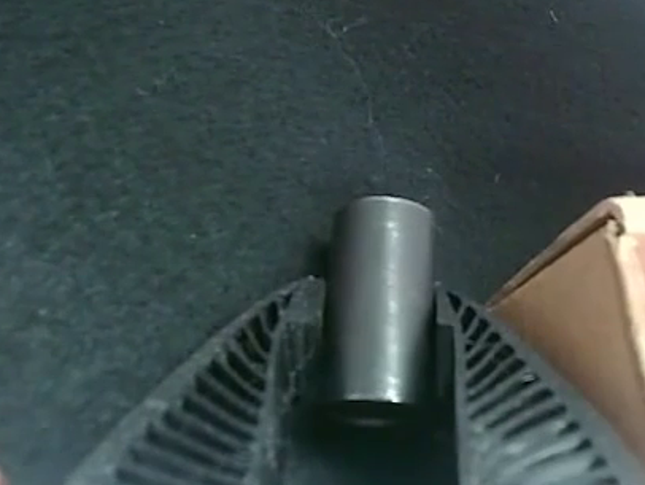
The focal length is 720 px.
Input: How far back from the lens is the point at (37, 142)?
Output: ~5.3 inches
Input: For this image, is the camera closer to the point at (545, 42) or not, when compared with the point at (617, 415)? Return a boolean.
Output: false
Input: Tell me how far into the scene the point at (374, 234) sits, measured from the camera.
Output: ~5.0 inches
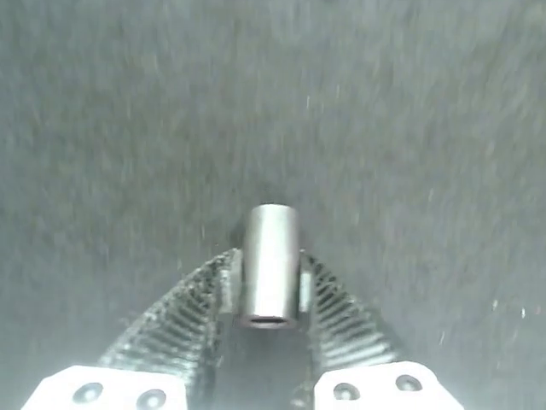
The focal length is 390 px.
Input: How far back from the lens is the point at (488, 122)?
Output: ~5.2 inches
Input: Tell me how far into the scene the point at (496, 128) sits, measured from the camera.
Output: ~5.2 inches
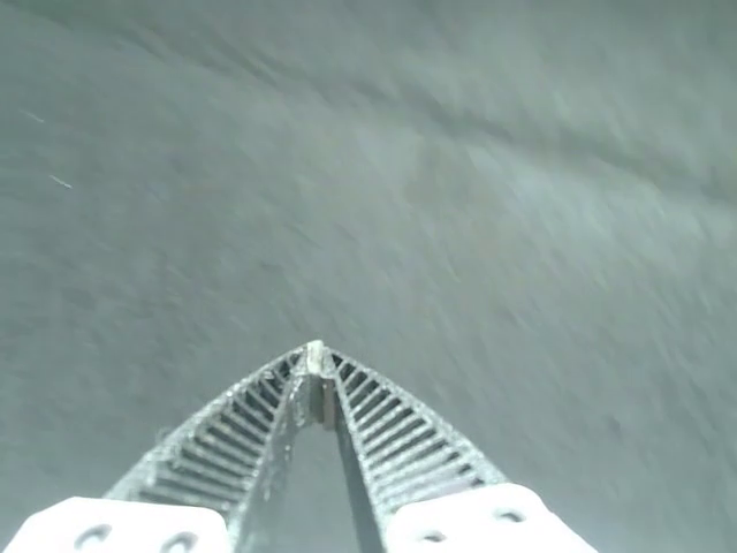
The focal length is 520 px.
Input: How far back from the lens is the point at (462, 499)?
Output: ~3.1 inches
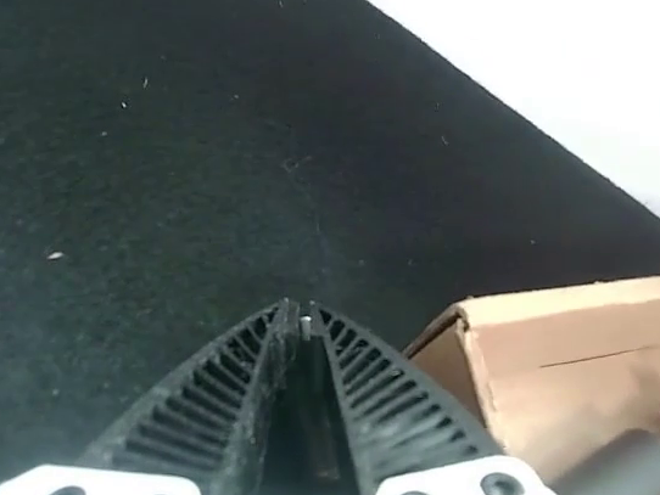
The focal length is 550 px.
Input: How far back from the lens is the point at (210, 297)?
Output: ~6.1 inches
